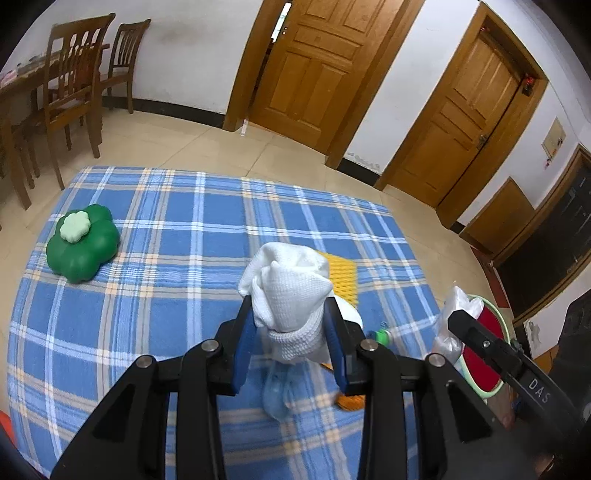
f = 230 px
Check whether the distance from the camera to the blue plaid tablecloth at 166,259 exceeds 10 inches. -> No
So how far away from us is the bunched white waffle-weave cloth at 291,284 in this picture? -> Approximately 3.8 inches
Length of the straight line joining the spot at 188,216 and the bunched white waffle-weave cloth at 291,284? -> Approximately 8.0 inches
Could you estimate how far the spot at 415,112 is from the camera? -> Approximately 51.2 inches
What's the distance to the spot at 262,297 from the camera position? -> Approximately 4.4 inches
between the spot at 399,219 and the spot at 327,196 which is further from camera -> The spot at 399,219
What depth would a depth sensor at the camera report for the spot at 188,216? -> Approximately 9.8 inches
